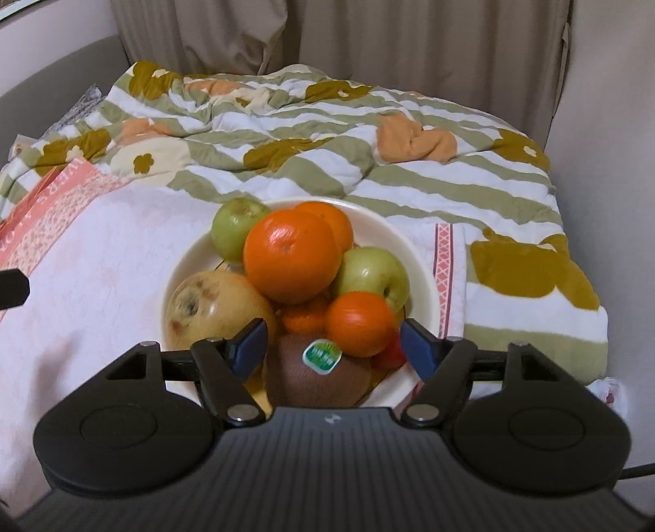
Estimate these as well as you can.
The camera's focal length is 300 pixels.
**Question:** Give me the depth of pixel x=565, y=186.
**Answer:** 764 millimeters

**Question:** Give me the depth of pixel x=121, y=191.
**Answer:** 363 millimeters

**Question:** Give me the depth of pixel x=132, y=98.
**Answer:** 879 millimeters

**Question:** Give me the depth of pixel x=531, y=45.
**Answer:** 768 millimeters

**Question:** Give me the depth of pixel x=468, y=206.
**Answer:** 586 millimeters

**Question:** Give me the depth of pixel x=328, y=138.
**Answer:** 748 millimeters

